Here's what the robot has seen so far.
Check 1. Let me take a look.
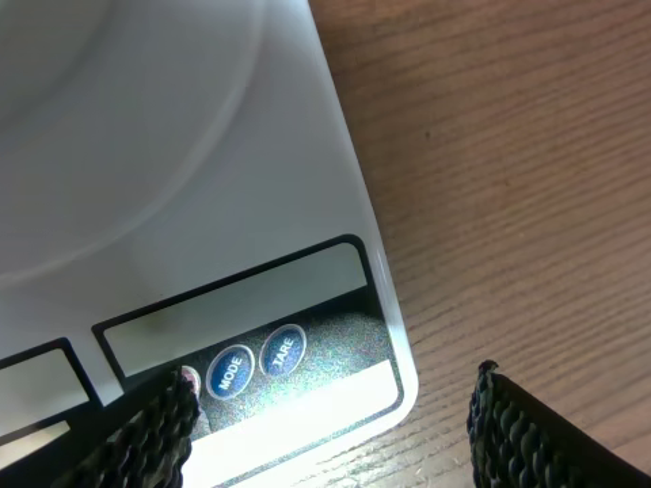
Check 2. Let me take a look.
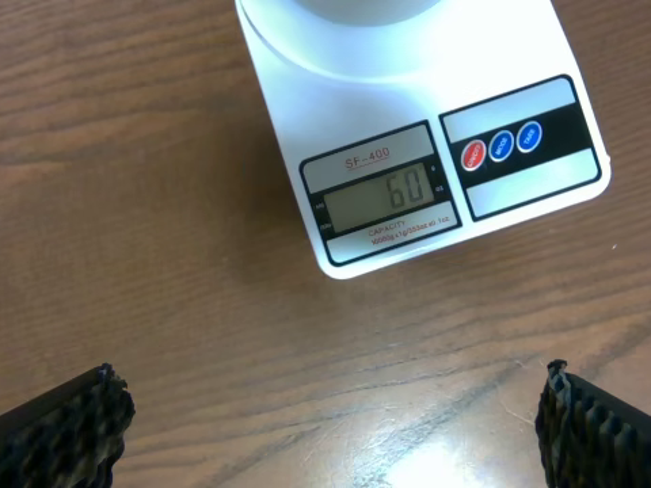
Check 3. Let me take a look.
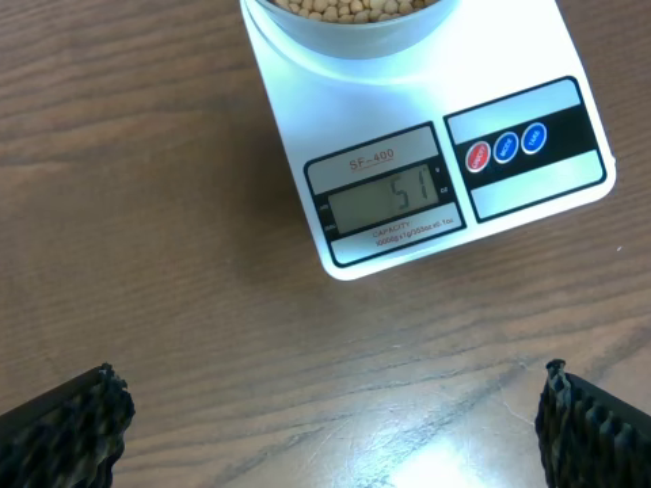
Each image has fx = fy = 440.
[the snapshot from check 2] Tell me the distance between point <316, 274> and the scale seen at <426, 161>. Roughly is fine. About 81 mm apart.
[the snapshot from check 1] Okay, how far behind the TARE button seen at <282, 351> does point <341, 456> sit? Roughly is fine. 27 mm.
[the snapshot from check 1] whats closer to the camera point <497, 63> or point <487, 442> Point <487, 442> is closer.
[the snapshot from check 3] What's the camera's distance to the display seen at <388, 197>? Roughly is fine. Estimated at 217 mm.
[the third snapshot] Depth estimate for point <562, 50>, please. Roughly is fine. That's 212 mm.
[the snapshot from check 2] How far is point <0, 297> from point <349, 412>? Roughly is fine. It's about 203 mm.
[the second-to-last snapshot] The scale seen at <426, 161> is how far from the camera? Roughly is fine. Maybe 216 mm.
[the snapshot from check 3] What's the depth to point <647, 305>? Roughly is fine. Estimated at 216 mm.
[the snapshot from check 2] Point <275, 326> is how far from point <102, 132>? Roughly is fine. About 149 mm apart.
